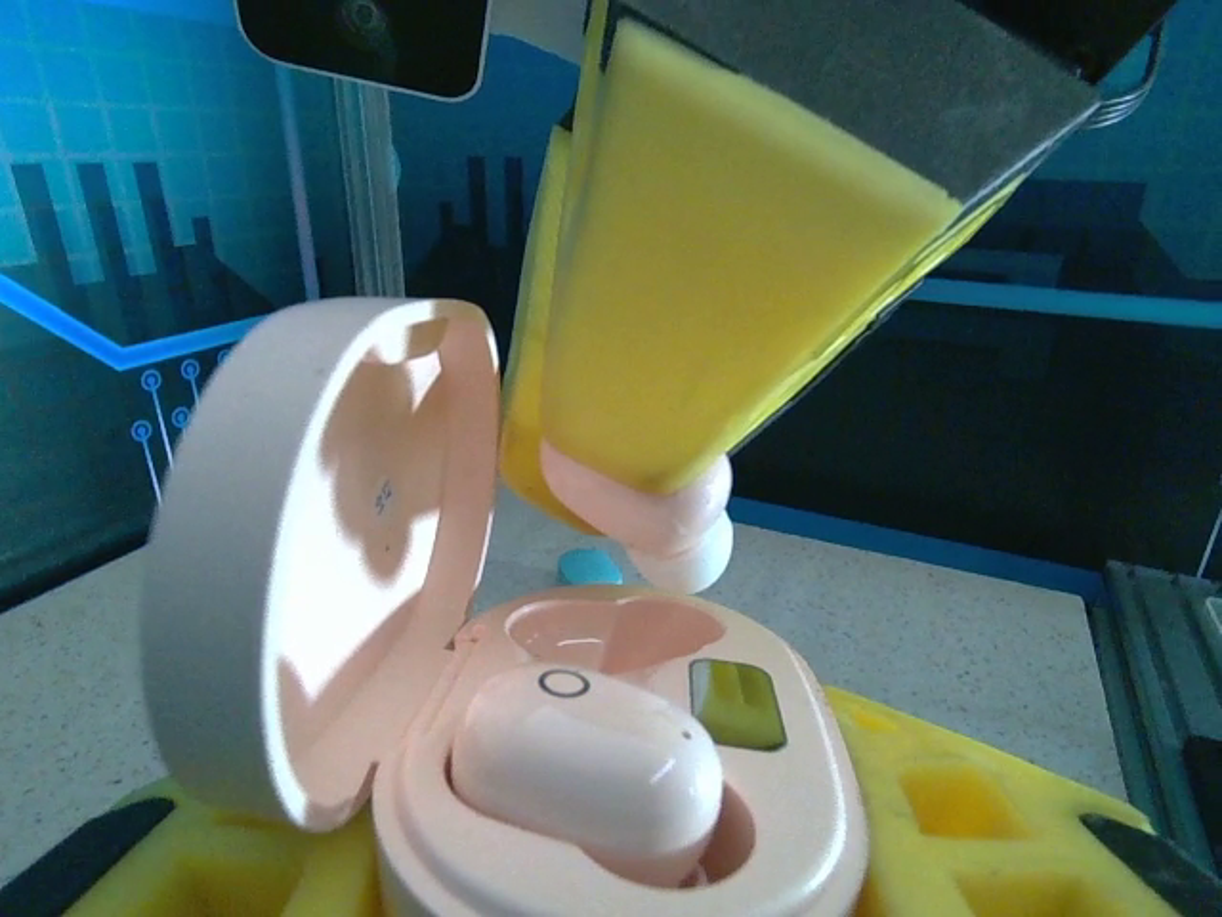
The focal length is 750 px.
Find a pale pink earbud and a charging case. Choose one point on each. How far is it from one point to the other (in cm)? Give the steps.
Pale pink earbud: at (575, 755), depth ≈ 5.4 cm
Charging case: at (316, 650), depth ≈ 6.5 cm
Difference in the image plane ≈ 2.4 cm
Depth difference = 6.5 − 5.4 = 1.1 cm
Total distance = √(difference in the image plane² + depth difference²) = √(2.4² + 1.1²) = 2.6 cm
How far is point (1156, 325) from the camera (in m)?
0.536
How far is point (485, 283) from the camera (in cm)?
77.3
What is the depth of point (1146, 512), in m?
0.580
